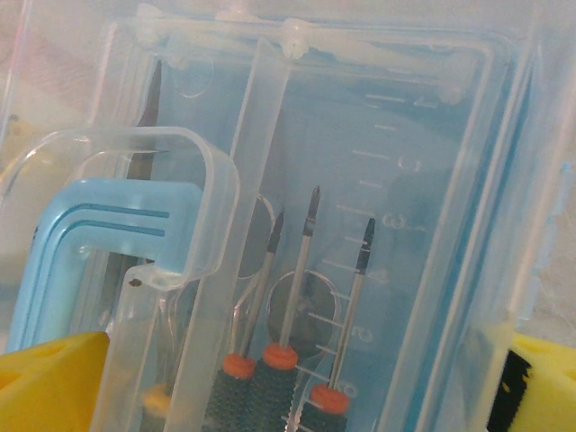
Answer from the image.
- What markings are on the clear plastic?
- It has a ruler-like scale with numbers and short lines.
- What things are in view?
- A clear and blue plastic case with a handle, three small screwdrivers with dark and orange handles, and yellow gripper fingers at the edges.
- From the camera's point of view, how much farther is the spot at pixel column 238, row 84 than the spot at pixel column 379, row 54 (millimetres)?
- 30 mm
- Estimate, in the real 3D scene, the distance from the lid near column 405, row 162 to the spot at pixel column 565, row 191. Answer in millimetres.
- 68 mm
- Checking: how far is the spot at pixel column 398, row 159 from my camera right now (millimetres)?
- 177 mm
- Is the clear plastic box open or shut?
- It looks shut.
- what's the real distance the spot at pixel column 404, row 243 to the spot at pixel column 258, row 94
Answer in millimetres.
- 118 mm
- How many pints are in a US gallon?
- Eight pints
